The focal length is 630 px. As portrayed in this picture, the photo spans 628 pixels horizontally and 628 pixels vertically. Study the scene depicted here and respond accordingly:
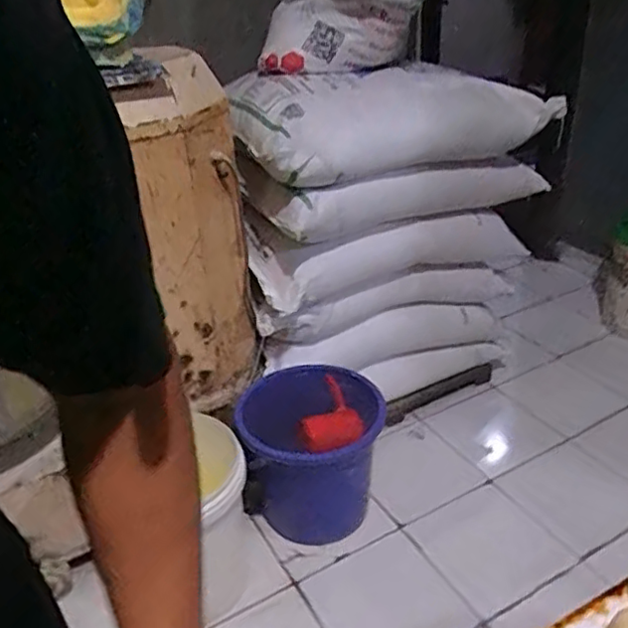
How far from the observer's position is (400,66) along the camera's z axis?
5.045ft

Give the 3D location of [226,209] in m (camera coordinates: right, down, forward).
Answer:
(-0.198, -0.236, 1.422)

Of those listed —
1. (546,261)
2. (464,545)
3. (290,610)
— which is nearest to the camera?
(290,610)

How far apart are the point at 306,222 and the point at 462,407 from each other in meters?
0.884

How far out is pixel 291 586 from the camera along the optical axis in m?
1.417

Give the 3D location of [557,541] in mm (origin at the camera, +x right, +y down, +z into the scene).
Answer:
(582, 541, 1505)

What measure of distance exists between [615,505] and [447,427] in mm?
517

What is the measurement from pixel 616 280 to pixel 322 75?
130.4 centimetres

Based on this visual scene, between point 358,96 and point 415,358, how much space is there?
812 mm

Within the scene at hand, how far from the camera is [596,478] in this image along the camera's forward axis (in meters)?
1.653

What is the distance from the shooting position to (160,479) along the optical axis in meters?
0.402

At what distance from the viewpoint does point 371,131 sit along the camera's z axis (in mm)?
1573

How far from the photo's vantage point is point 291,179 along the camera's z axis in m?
1.353

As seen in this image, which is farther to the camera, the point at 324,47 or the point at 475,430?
the point at 475,430

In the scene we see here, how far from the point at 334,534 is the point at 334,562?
0.079 metres

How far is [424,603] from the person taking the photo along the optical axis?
54.03 inches

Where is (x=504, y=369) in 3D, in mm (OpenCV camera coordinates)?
(643, 186, 2134)

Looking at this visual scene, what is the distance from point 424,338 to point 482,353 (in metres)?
0.186

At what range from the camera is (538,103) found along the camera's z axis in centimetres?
157.9

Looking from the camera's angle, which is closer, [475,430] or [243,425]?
[243,425]

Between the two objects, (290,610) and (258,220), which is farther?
(258,220)

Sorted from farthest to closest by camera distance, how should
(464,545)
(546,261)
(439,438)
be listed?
(546,261) > (439,438) > (464,545)

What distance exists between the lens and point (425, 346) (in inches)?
76.68
